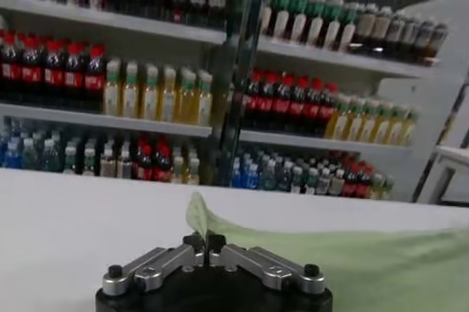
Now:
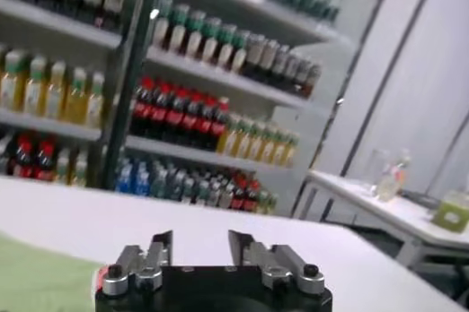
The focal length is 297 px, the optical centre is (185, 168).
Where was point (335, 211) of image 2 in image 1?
[456, 189]
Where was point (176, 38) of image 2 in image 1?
[280, 24]
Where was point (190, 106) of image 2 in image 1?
[296, 92]
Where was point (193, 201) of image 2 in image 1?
[302, 190]
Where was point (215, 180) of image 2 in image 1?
[323, 167]
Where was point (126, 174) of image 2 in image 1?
[236, 167]
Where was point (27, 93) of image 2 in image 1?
[145, 100]
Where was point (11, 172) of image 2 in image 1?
[135, 174]
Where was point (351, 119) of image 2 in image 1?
out of view
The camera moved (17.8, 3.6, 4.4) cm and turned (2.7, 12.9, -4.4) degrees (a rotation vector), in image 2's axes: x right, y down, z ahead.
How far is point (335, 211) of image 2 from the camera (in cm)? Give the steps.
In image 1: (456, 189)
Lens distortion: small
Corrected for the turn = (456, 189) rotated by (-2.7, -12.9, 4.4) degrees = (352, 214)
Shift in x = 352 - 335 = 17 px
Pixels from centre = 352 - 185 = 167 px
Depth = (focal length * move right - pixels from centre * move ahead) / shift = (297 * 17.8 - 167 * 4.4) / 17 = (5286.6 - 734.8) / 17 = 4551.8 / 17 = 267.8 cm
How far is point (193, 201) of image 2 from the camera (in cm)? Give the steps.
In image 1: (302, 190)
Lens distortion: small
Corrected for the turn = (302, 190) rotated by (-2.7, -12.9, 4.4) degrees = (228, 208)
Shift in x = 228 - 193 = 35 px
Pixels from centre = 228 - 185 = 43 px
Depth = (focal length * move right - pixels from centre * move ahead) / shift = (297 * 17.8 - 43 * 4.4) / 35 = (5286.6 - 189.2) / 35 = 5097.4 / 35 = 145.6 cm
